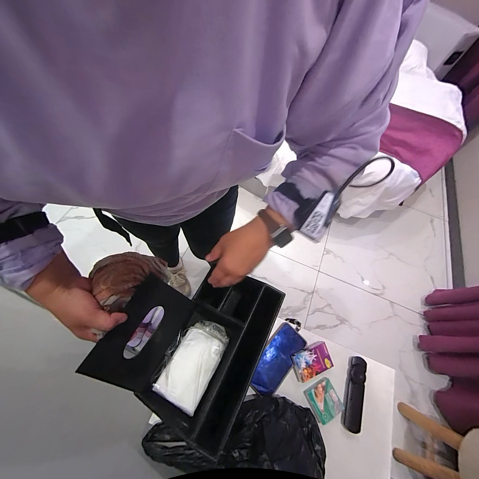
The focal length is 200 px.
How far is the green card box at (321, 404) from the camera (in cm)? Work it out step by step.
Endpoints: (313, 383), (333, 419)
Physical size: about 9.2 cm
Apparent size = sqrt((333 - 313)^2 + (419 - 383)^2) = 41 px
Distance = focal length * physical size / apparent size = 200 * 9.2 / 41 = 44.9 cm
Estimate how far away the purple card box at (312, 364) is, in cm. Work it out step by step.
Endpoints: (293, 370), (329, 352)
Physical size: about 9.3 cm
Apparent size = sqrt((329 - 293)^2 + (370 - 352)^2) = 40 px
Distance = focal length * physical size / apparent size = 200 * 9.3 / 40 = 46.5 cm
